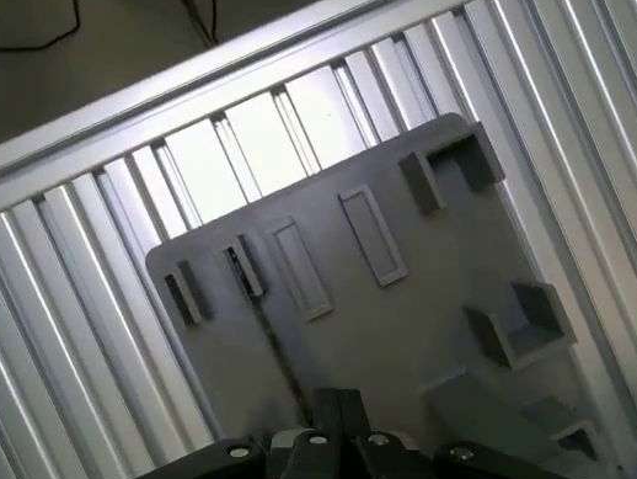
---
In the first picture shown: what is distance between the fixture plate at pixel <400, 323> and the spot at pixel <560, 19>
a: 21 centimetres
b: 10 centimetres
a

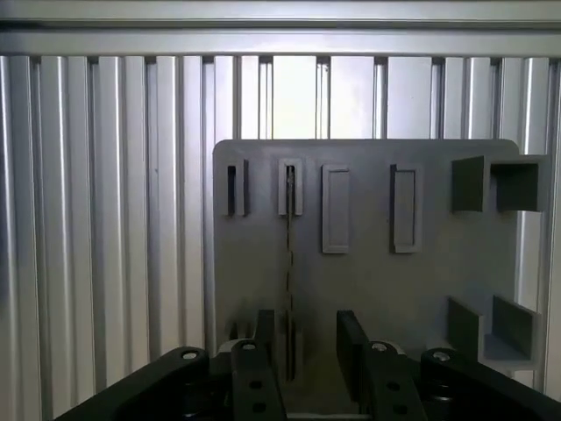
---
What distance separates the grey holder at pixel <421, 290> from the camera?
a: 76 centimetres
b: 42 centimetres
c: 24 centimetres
c

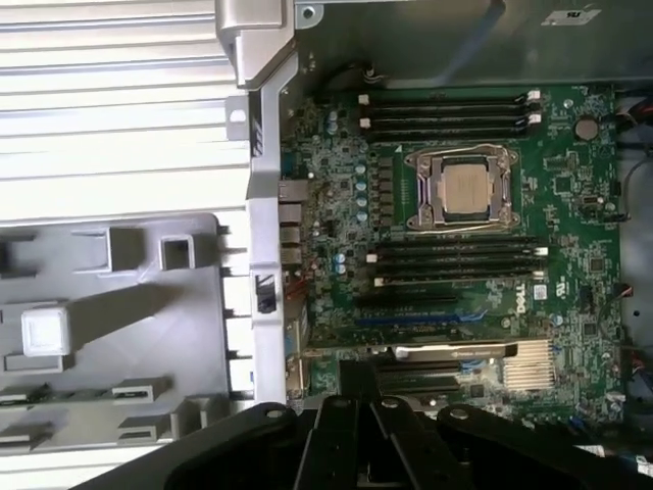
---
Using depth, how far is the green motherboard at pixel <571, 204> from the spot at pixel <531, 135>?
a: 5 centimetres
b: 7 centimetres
b

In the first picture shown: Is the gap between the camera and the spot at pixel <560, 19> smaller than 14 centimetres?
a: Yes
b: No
b

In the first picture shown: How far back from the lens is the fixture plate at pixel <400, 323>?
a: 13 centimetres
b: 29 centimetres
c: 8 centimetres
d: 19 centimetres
b

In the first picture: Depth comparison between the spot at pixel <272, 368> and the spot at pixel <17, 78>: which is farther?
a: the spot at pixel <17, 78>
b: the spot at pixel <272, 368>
a

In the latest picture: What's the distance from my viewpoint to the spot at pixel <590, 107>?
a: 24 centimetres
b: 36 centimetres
b

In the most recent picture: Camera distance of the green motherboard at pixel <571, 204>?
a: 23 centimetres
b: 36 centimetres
b

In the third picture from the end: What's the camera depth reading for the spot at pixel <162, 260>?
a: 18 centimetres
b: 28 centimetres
b

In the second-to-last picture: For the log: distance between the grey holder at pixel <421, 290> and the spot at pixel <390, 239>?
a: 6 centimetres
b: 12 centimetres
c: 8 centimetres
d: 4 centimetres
d

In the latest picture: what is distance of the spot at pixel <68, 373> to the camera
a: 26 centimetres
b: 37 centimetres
b

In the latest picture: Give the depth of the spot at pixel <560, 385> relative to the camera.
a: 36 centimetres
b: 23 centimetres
a

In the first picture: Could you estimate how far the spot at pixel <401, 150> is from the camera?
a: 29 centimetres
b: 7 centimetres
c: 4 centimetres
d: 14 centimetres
a

